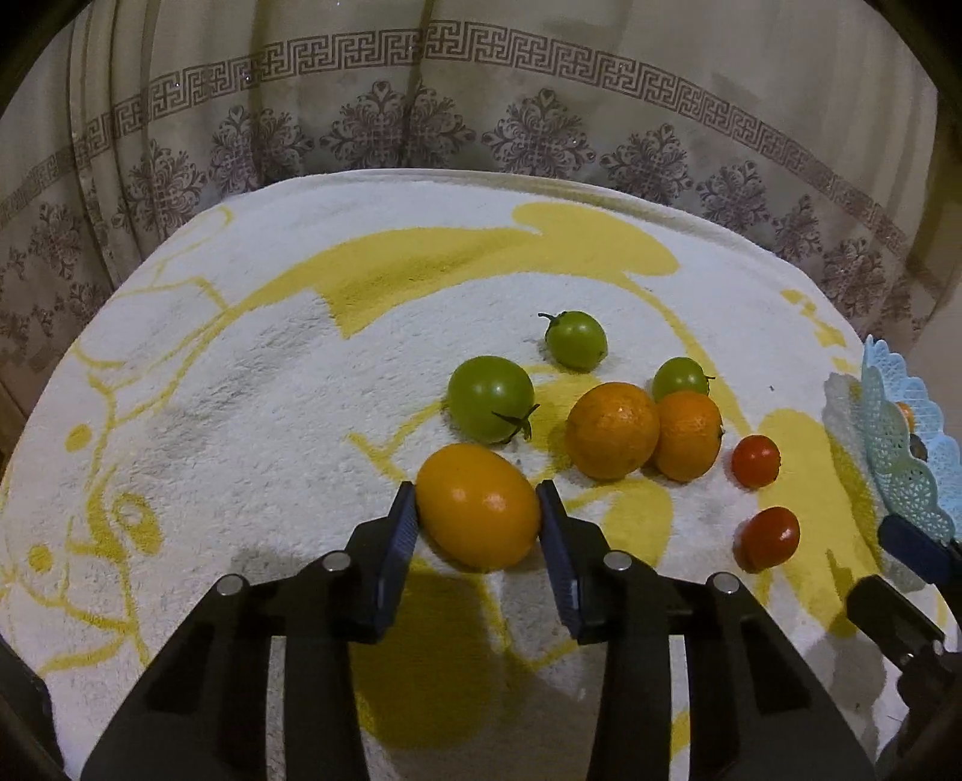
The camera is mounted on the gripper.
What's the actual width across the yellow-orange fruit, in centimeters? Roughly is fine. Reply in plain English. Just about 4 centimetres.
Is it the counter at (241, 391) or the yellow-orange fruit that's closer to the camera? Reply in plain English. The yellow-orange fruit sits closer.
